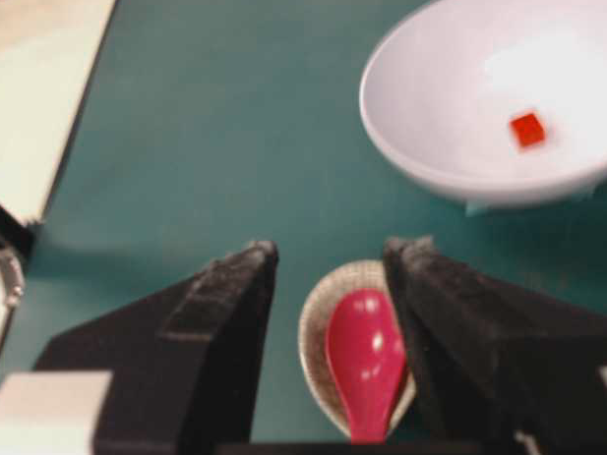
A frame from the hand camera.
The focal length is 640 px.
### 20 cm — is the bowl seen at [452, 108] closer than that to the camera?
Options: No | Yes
No

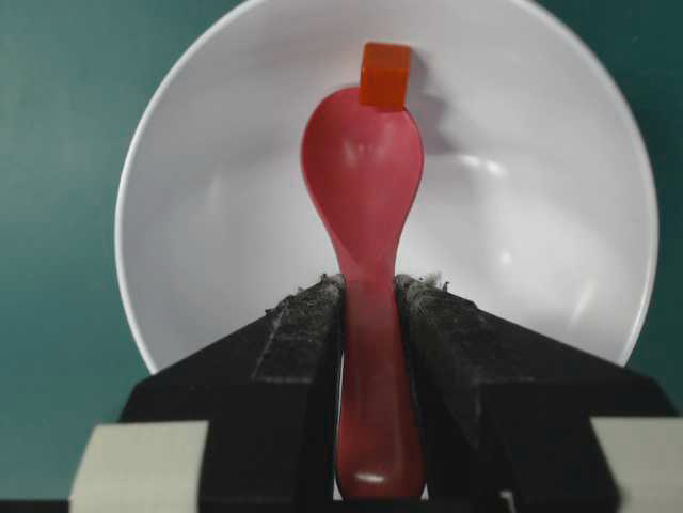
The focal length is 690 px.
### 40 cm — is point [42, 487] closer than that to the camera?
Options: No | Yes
Yes

